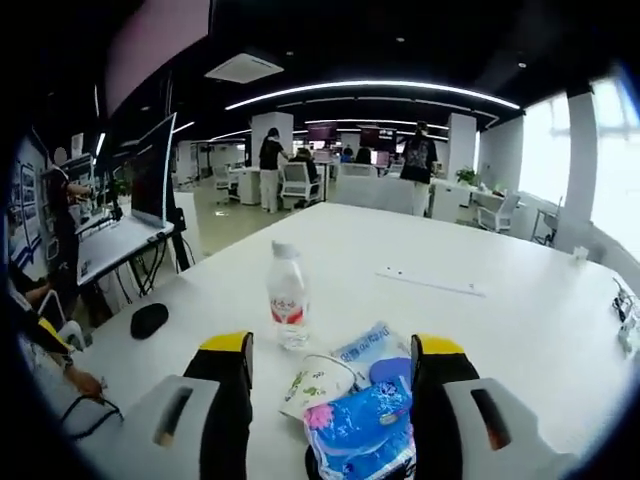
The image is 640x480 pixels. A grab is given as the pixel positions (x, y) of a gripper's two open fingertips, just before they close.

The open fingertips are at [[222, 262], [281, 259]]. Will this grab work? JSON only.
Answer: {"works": false, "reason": "slips"}

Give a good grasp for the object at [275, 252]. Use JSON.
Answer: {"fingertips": [[258, 265], [312, 268]]}

